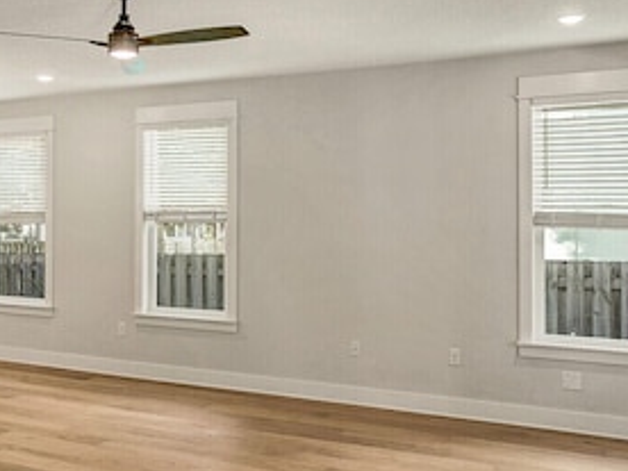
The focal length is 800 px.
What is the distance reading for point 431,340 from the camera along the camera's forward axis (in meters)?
6.18

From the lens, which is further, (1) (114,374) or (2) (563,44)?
(1) (114,374)

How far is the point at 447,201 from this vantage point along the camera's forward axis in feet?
20.2

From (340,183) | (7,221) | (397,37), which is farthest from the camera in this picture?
(7,221)

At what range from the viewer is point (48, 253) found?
7.60 m

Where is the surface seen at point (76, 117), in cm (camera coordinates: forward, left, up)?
(747, 229, 114)

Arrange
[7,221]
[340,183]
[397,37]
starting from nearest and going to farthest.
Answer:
[397,37] < [340,183] < [7,221]

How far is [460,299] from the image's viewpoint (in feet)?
20.0

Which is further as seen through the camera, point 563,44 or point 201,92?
point 201,92

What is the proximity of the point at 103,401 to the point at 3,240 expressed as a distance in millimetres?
2760

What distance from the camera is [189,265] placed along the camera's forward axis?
23.3 feet

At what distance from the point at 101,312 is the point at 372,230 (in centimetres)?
276

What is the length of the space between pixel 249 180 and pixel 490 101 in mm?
2002

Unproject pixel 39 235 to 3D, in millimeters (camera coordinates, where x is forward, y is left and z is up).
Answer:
(7749, 2768, 1)

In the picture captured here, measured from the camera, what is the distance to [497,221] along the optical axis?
19.8 ft

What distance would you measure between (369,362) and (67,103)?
3.80 metres

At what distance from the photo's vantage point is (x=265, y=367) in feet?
22.0

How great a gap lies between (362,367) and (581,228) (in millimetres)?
1885

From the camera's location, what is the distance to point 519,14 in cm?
499

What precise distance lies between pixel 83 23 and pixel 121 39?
1084 millimetres

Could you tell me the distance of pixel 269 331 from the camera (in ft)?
21.9

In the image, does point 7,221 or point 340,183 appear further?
point 7,221

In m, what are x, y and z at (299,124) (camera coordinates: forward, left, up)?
(6.60, 0.14, 0.91)
